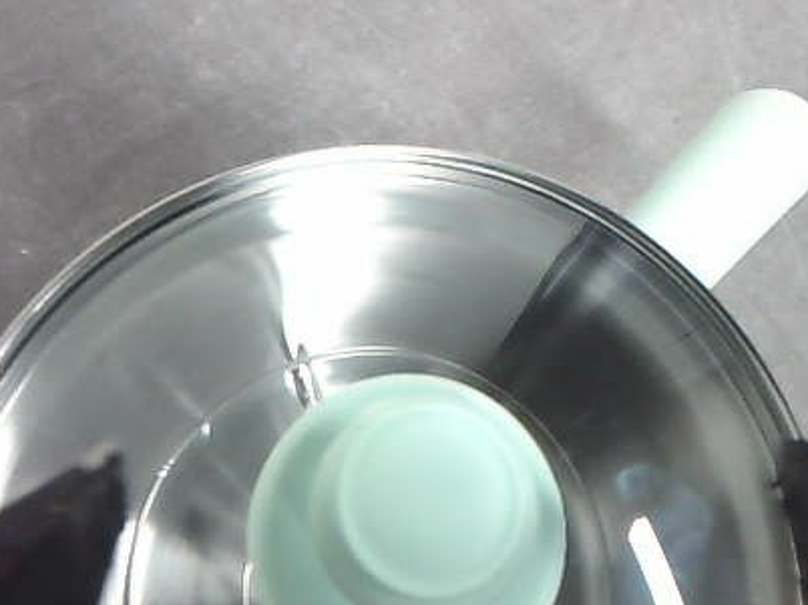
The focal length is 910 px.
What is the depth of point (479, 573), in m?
0.121
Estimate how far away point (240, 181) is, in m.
0.177
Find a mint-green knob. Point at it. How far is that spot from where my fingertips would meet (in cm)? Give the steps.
Where the fingertips would meet: pixel (462, 473), depth: about 12.3 cm
Mint-green knob: pixel (407, 535), depth: about 11.9 cm
Ahead = object depth - fingertip depth = 11.9 - 12.3 = -0.4 cm
Right of the fingertips: about -0.7 cm
Down from the fingertips: about 0.7 cm
Straight-line distance = sqrt(ahead^2 + right^2 + down^2) = sqrt((-0.4)^2 + (-0.7)^2 + 0.7^2) = 1.1 cm
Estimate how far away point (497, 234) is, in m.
0.186
